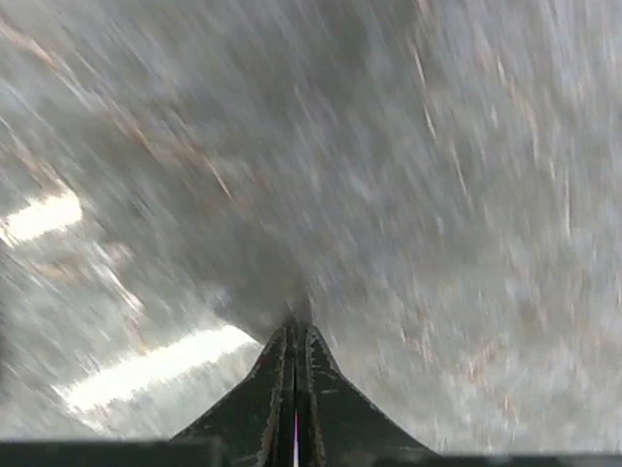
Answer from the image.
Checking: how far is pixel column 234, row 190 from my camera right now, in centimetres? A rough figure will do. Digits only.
12
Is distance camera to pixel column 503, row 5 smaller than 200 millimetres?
yes
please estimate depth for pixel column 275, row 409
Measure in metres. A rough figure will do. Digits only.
0.09
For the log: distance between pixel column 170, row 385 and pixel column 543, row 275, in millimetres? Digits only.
106
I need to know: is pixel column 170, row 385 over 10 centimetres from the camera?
yes
